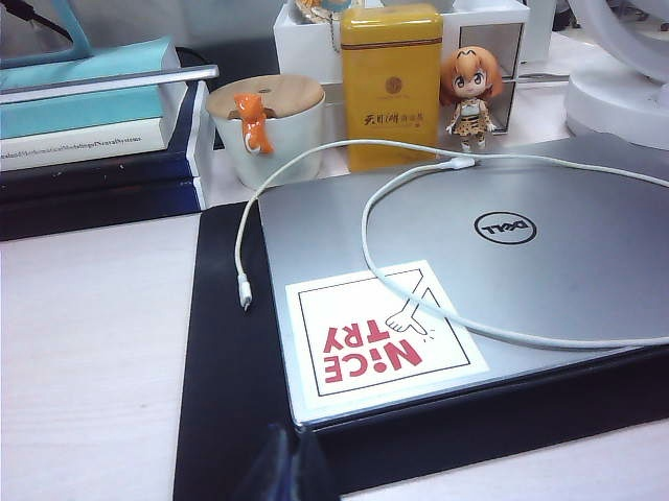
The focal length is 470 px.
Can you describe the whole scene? A Dell laptop with a sticker on its lid sits on a pale desk, with a white cable lying across it. Behind it are a tall tin, a small figurine with orange hair, and a white pot with a wooden lid and an orange animal figure on its side. A stack of books is on the left.
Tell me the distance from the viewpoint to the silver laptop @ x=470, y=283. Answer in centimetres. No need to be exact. Estimated at 29cm.
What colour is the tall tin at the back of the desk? The tall tin is yellow.
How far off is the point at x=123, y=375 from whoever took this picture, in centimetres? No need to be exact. Its depth is about 28cm.
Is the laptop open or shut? It is shut.
